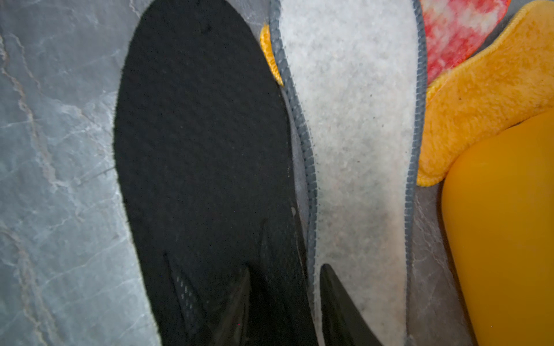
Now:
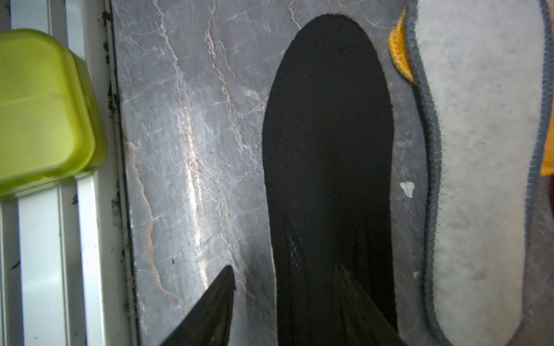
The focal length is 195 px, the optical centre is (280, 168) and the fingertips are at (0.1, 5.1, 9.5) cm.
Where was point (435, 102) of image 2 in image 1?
[305, 115]
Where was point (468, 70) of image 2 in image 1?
[338, 78]
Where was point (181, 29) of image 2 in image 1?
out of view
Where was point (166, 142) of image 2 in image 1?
out of view
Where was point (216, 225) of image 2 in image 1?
[14, 298]
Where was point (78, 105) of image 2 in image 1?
out of view
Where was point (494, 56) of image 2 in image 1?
[364, 62]
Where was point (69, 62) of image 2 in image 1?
out of view
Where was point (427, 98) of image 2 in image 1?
[297, 110]
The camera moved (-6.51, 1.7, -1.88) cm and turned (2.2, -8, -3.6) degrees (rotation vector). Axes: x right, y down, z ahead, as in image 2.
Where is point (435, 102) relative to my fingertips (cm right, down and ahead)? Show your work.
Match in image 1: (305, 115)
Lens distortion: small
With the camera's turn undone = (305, 115) rotated by (-2.2, 8, 3.6) degrees = (336, 124)
Shift in x = 336 − 435 = -99 px
Pixels from centre = 336 − 280 = 56 px
Depth = (focal length × move right − pixels from centre × move ahead) ÷ shift = (195 × (-6.51) − 56 × (-1.88)) ÷ (-99) = (-1269.45 − (-105.28)) ÷ (-99) = -1164.17 ÷ (-99) = 11.8 cm
Right of the camera ≈ 9.4 cm
Down from the camera ≈ -3.7 cm
Offset = (right, down, depth) − fingertips = (9.4, -3.7, 11.8) − (0.1, 5.1, 9.5) = (9.3, -8.8, 2.3) cm
Between the fingers? no
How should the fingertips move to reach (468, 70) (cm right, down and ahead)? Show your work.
Match in image 1: (338, 78)
Lens distortion: small
With the camera's turn undone = (338, 78) rotated by (-2.2, 8, 3.6) degrees = (373, 87)
Shift in x = 373 − 468 = -95 px
Pixels from centre = 373 − 280 = 93 px
Depth = (focal length × move right − pixels from centre × move ahead) ÷ shift = (195 × (-6.51) − 93 × (-1.88)) ÷ (-95) = (-1269.45 − (-174.84)) ÷ (-95) = -1094.61 ÷ (-95) = 11.5 cm
Right of the camera ≈ 11.1 cm
Down from the camera ≈ -5.4 cm
Offset = (right, down, depth) − fingertips = (11.1, -5.4, 11.5) − (0.1, 5.1, 9.5) = (11.0, -10.5, 2.0) cm
Between the fingers? no
